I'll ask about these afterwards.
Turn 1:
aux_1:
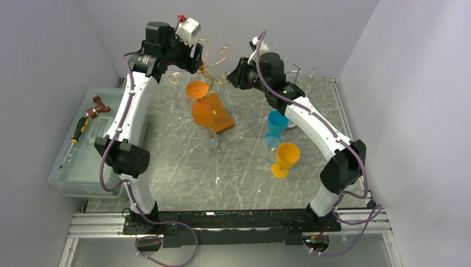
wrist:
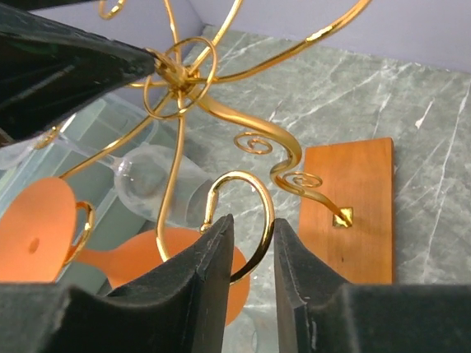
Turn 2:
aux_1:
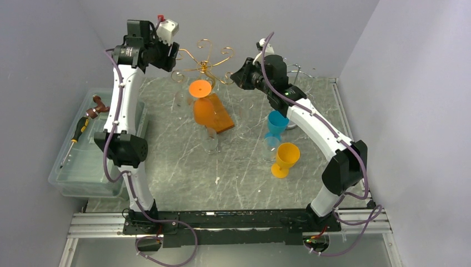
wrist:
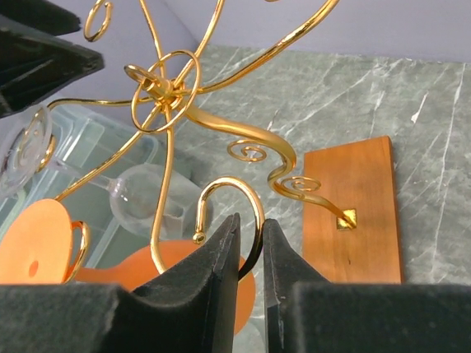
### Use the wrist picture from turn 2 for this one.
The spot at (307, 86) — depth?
I'd say 22.9 inches.

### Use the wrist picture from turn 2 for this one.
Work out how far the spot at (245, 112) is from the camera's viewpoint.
I'd say 25.2 inches.

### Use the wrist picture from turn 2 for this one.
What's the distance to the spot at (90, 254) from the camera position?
It's about 21.3 inches away.

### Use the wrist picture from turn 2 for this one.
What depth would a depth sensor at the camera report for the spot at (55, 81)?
11.2 inches.

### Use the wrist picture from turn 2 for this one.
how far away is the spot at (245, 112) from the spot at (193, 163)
My estimate is 5.2 inches.

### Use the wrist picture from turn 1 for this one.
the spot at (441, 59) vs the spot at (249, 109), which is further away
The spot at (249, 109) is further.

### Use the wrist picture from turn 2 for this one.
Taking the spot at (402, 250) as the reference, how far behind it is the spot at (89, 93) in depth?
11.4 inches more distance.

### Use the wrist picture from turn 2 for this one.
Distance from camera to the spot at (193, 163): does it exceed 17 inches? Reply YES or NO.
YES

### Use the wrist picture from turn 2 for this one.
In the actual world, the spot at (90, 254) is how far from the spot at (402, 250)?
Estimated: 16.9 inches.

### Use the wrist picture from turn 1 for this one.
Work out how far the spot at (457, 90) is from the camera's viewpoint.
17.8 inches or so.

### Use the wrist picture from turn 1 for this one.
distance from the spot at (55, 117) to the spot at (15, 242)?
Around 2.8 inches.

